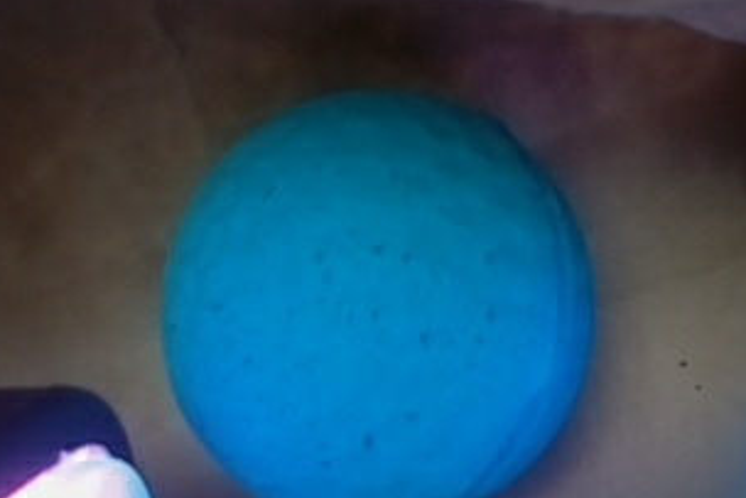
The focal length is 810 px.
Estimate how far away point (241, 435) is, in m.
0.065
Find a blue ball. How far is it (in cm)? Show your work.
Pixel: (379, 293)
Edge pixels: (256, 131), (497, 492)
Apparent span = sqrt((497 - 256)^2 + (492 - 131)^2) = 434 px
Actual span ≈ 3.7 cm
Depth = focal length * actual span / apparent span = 810 * 3.7 / 434 = 6.9 cm
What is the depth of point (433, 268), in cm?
6.4
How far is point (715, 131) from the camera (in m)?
0.097
